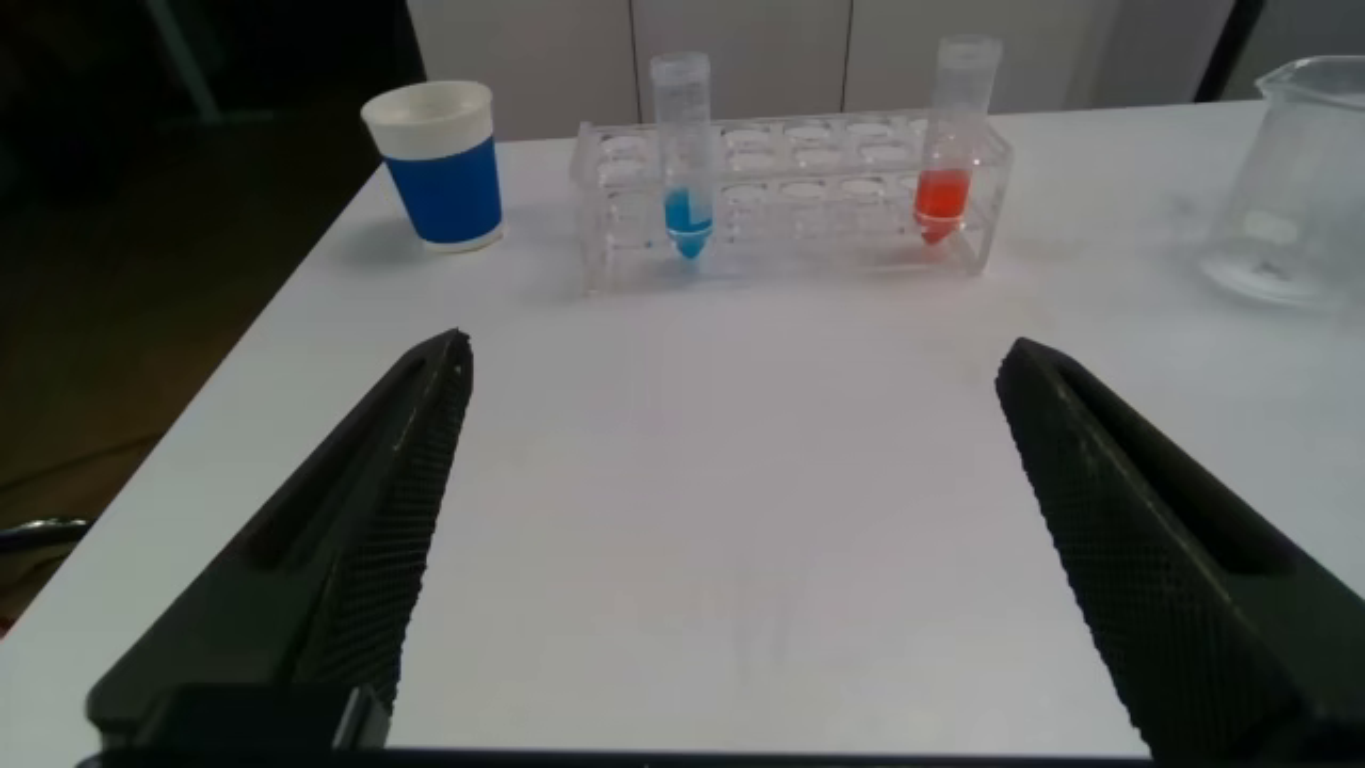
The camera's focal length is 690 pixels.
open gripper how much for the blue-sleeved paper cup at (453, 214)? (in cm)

6.3 cm.

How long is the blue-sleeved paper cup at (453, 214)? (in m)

0.106 m.

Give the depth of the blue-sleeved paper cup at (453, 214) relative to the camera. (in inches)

17.4 in.

